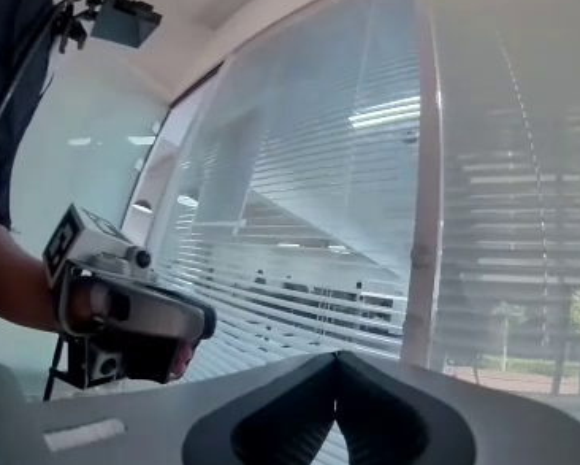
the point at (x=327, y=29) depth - 71 centimetres
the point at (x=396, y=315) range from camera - 31 centimetres
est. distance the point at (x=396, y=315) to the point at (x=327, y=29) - 94 centimetres
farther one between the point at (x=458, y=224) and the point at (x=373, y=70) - the point at (x=373, y=70)
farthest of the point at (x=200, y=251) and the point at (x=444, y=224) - the point at (x=200, y=251)
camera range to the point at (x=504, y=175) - 24 centimetres
